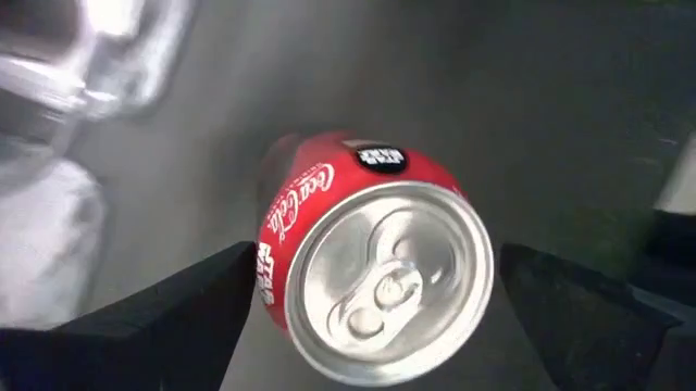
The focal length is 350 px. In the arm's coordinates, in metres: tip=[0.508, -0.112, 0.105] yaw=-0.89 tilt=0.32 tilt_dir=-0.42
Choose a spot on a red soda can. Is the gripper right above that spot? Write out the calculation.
Red soda can: pixel (375, 254)
Spot straight below the gripper: (383, 261)
Gap right in the image: about -0.010 m
Gap up in the image: about 0.010 m
Image right, in the arm's axes = (cos(yaw), sin(yaw)) = (cos(-0.89), sin(-0.89)) = (0.629, -0.777)
Image up, in the arm's axes = (-sin(yaw), cos(yaw)) = (0.777, 0.629)
Move = gap right * image right + gap up * image up = -0.010 * (0.629, -0.777) + 0.010 * (0.777, 0.629) = (0.001, 0.014) m
Goal = tip + move = (0.508, -0.112) + (0.001, 0.014) = (0.509, -0.098) m
Distance to move = sqrt(0.001^2 + 0.014^2) = 0.014 m
Lined up (within 0.02 m)? 0.014 < 0.02, so yes
